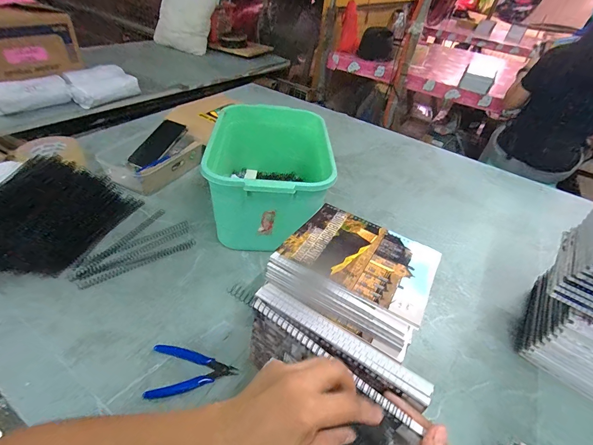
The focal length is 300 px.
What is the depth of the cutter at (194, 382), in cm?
44.1
